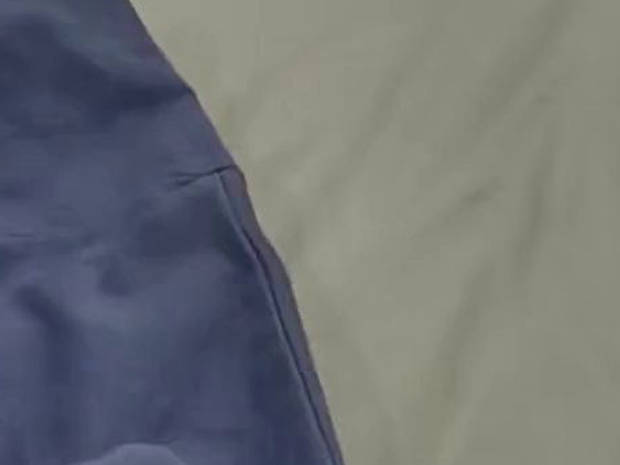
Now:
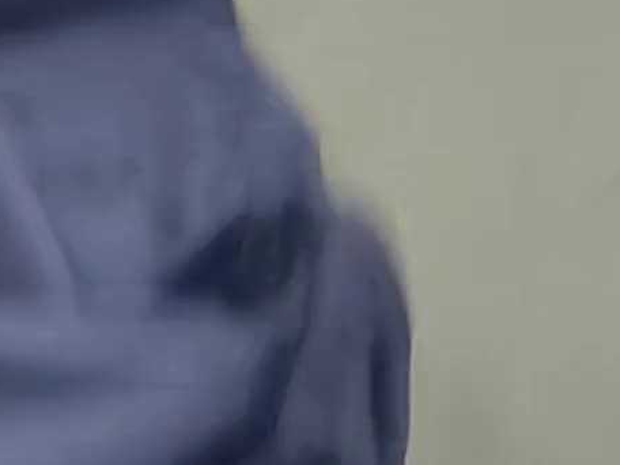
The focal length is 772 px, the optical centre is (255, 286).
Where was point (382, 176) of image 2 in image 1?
out of view
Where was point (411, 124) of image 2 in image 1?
[521, 431]
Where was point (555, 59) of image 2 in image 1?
out of view
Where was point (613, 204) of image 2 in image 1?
out of view
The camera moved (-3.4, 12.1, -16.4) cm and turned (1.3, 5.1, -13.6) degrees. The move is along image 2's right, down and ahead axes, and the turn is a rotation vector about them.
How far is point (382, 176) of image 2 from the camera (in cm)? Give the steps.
Match in image 1: out of view, so can't triangulate
Depth ≈ 31.0 cm
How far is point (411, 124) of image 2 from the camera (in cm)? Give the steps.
Match in image 1: (521, 431)
Lens distortion: too large to triangulate
Depth ≈ 33.7 cm
